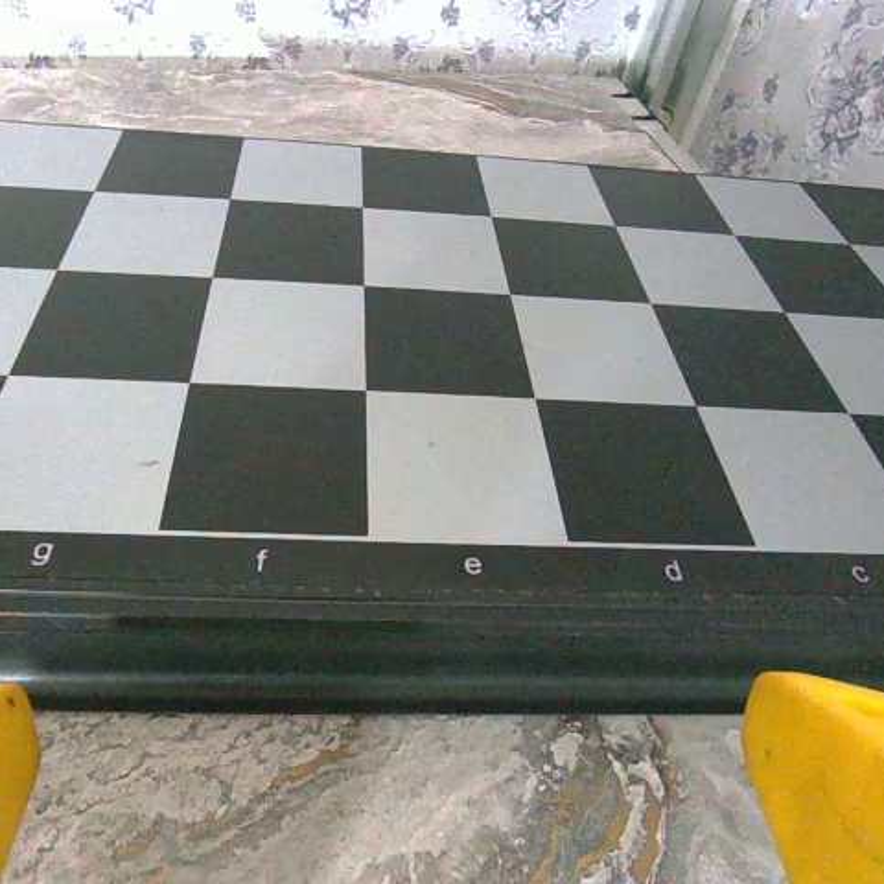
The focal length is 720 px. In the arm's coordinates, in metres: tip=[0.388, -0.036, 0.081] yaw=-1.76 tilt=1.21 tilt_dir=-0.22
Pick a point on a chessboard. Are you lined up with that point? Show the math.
Chessboard: at (382, 628)
Spot straight below the gripper: (366, 851)
Offset right in the image: about 0.001 m
Offset up in the image: about 0.031 m
Image right, in the arm's axes = (cos(yaw), sin(yaw)) = (cos(-1.76), sin(-1.76)) = (-0.188, -0.982)
Image up, in the arm's axes = (-sin(yaw), cos(yaw)) = (0.982, -0.188)
Move = offset right * image right + offset up * image up = 0.001 * (-0.188, -0.982) + 0.031 * (0.982, -0.188) = (0.030, -0.007) m
Target = tip + move = (0.388, -0.036) + (0.030, -0.007) = (0.418, -0.043) m
Length of the move = sqrt(0.030^2 + (-0.007)^2) = 0.031 m
Lined up (within 0.02 m)? 0.031 >= 0.02, so no
